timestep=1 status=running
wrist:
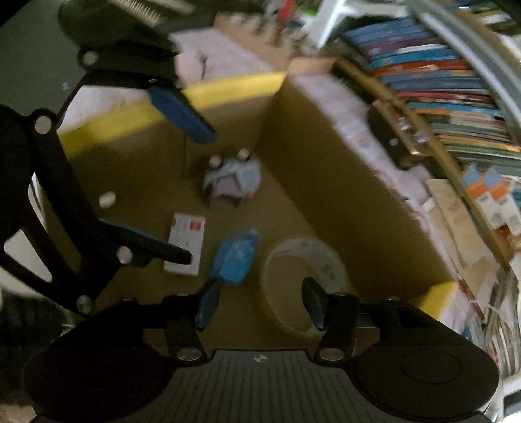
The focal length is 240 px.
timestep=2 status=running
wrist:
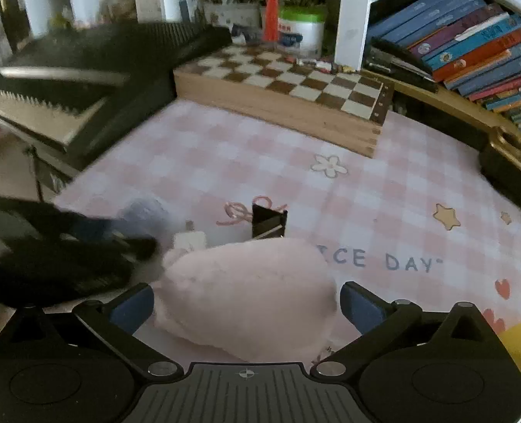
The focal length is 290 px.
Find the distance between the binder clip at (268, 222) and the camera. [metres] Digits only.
0.208
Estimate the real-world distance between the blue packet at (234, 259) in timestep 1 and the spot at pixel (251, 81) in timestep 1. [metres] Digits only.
0.155
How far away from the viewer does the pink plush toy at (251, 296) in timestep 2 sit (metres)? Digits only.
0.140
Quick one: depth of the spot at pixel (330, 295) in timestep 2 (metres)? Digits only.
0.144
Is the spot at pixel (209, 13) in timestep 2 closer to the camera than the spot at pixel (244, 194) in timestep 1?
no
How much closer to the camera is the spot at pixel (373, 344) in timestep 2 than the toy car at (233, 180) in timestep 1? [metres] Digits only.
0.165
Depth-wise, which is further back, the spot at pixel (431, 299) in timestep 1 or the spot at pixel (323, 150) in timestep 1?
spot at pixel (323, 150) in timestep 1
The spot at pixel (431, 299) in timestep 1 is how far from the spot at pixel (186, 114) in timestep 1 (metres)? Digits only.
0.214
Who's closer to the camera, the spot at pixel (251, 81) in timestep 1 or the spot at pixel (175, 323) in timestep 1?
spot at pixel (175, 323) in timestep 1
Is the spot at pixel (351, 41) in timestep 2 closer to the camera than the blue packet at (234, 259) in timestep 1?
no
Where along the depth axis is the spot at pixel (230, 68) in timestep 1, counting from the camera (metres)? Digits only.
0.385
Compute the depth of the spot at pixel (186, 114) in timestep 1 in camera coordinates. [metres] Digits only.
0.128
